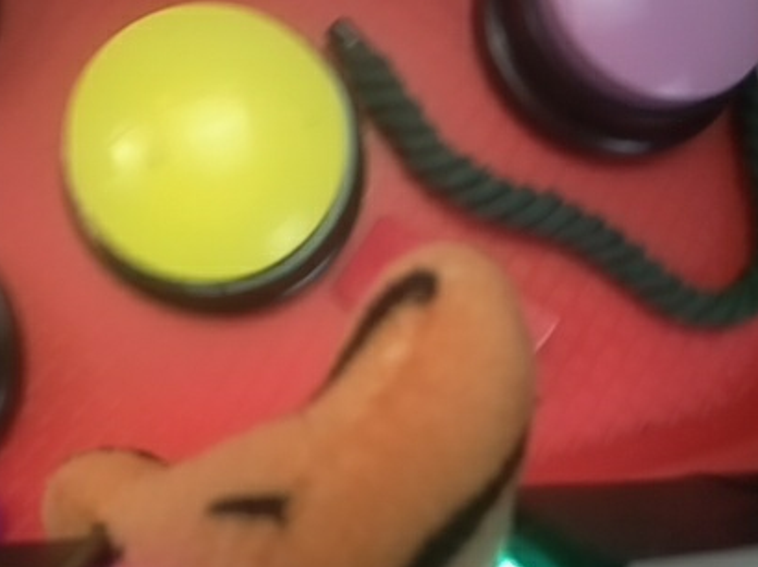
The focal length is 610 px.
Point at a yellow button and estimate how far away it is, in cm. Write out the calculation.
Pixel: (211, 137)
Endpoints: (63, 146), (355, 146)
Span in the image = 355 − 63 = 292 px
Real span ≈ 7.2 cm
Depth = focal length × real span / span in the image = 610 × 7.2 / 292 = 15.0 cm
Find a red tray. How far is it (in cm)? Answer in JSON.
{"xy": [647, 399], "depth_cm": 19.0}
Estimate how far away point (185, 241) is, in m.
0.15
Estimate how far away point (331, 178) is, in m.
0.15
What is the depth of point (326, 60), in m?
0.18
